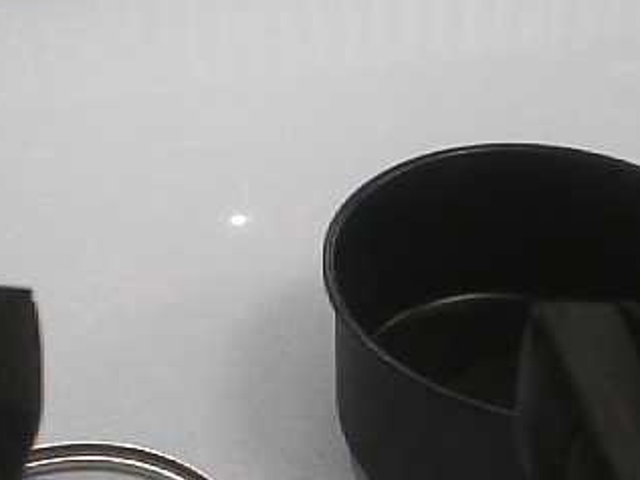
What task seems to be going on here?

Possibly handling a pot and its lid

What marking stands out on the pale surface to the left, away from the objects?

A small bright glint of light

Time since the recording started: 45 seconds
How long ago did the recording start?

The recording started 45 seconds ago.

How far does the pot at (443, 438) lie from the point of view of this shot?

13.9 in.

What's the distance to the point at (562, 440) from the camera position?

3.9 in.

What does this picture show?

A dark pot sits on a glossy white surface, with dark gripper fingers at the edges and part of a shiny round rim at the bottom left.

